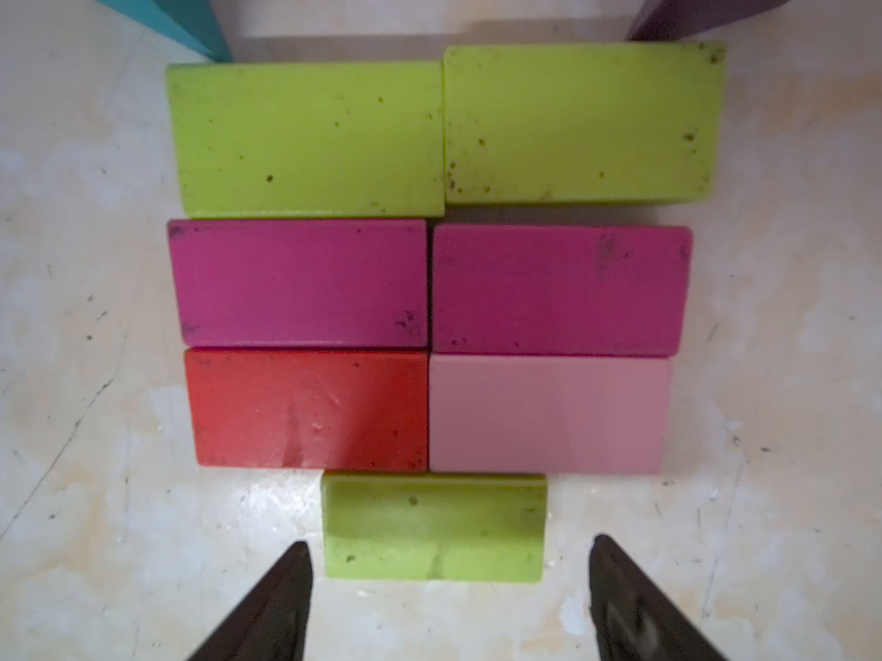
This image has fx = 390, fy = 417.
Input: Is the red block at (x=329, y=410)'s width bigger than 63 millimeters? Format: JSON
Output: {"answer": false}
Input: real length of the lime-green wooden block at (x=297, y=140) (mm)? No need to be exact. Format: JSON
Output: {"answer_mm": 59}
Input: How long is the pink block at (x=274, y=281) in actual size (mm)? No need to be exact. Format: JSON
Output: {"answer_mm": 60}
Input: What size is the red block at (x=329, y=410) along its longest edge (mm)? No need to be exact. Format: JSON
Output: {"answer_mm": 60}
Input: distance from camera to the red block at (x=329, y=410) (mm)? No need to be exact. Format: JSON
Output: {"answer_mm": 100}
